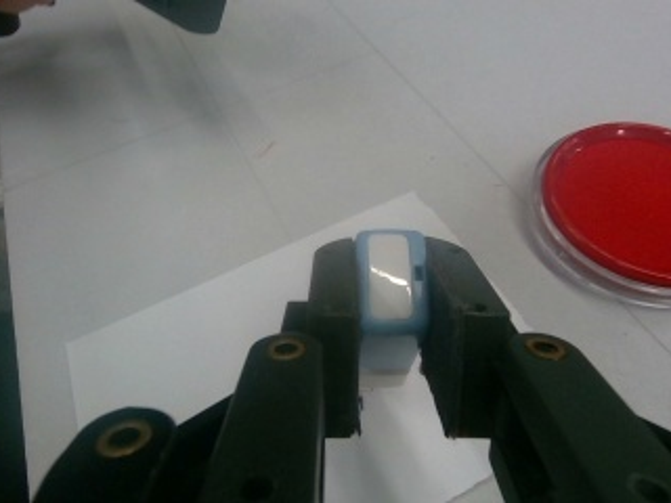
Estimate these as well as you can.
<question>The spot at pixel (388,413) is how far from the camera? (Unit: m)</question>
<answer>0.144 meters</answer>
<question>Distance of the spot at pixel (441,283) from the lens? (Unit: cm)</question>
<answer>8.2 centimeters</answer>
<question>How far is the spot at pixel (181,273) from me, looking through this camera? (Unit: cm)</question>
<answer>18.0 centimeters</answer>
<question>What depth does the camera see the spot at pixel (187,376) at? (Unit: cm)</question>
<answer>15.7 centimeters</answer>
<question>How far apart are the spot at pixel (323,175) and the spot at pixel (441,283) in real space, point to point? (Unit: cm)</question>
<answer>12.9 centimeters</answer>
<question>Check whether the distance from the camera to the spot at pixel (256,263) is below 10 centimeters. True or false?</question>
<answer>False</answer>
